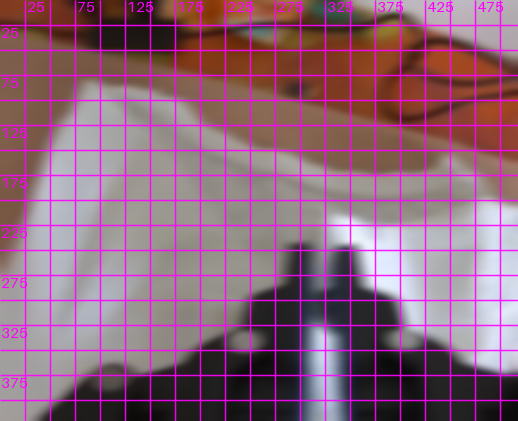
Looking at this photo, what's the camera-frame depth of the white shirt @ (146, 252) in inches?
around 7.4 inches
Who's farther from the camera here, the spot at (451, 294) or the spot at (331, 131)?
the spot at (331, 131)
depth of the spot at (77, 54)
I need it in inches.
around 9.8 inches
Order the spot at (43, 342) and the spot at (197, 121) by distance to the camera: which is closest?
the spot at (43, 342)
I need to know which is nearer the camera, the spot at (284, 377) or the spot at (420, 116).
the spot at (284, 377)
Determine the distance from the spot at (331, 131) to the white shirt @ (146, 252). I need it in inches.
around 4.4 inches
